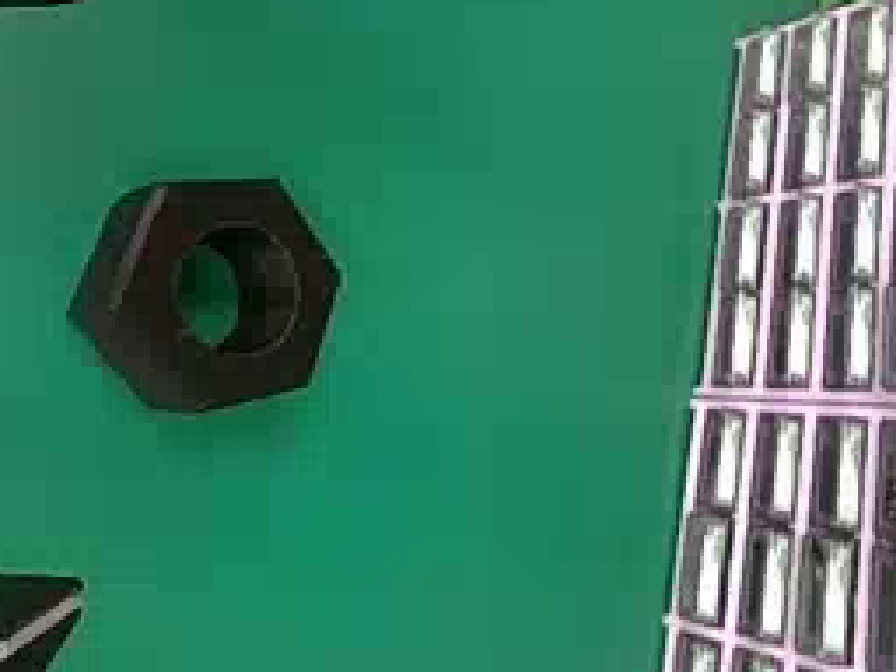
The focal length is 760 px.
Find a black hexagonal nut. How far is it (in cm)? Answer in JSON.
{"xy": [190, 376], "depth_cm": 27.3}
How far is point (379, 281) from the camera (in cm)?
39.6
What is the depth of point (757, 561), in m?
0.512
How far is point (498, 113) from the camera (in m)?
0.465
